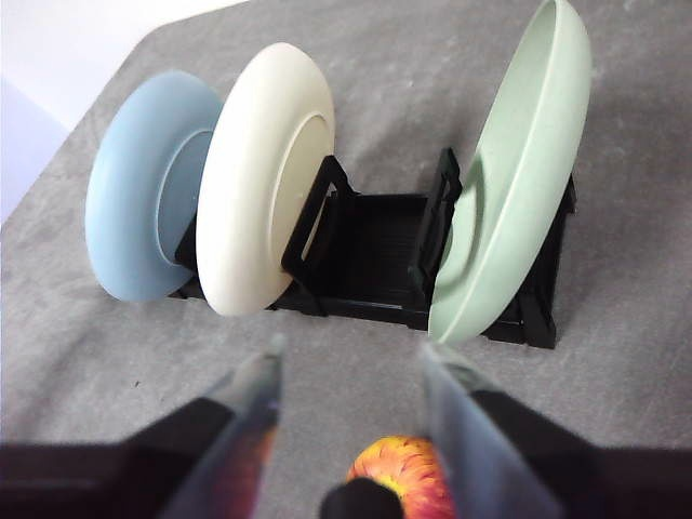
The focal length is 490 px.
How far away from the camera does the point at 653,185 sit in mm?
337

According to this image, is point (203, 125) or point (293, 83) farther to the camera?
point (203, 125)

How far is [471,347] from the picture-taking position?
335 mm

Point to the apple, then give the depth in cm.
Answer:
(404, 476), 24.9 cm

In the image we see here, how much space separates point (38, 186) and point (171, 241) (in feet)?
1.825

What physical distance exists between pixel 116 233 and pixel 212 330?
0.139 metres

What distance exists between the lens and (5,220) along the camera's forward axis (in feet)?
2.617

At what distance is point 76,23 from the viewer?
86.8 centimetres

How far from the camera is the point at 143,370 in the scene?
18.23 inches

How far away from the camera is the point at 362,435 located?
0.337 meters

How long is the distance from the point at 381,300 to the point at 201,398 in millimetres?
293

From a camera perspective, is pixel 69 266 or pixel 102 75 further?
pixel 102 75

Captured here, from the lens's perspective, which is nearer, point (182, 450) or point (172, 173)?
point (182, 450)

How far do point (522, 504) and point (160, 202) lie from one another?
1.148 feet

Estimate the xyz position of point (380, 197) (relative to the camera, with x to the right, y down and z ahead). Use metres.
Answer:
(0.022, -0.053, 0.421)

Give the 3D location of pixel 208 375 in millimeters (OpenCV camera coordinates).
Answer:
(-126, 102, 422)

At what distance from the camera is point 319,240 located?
41.1cm

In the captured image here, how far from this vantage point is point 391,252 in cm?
40.6
